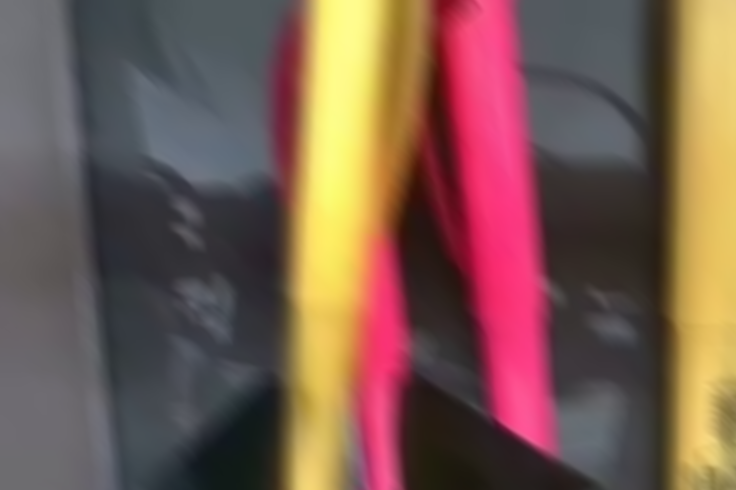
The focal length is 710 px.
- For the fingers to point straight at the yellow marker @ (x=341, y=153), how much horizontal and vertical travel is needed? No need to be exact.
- left 3 mm and up 42 mm
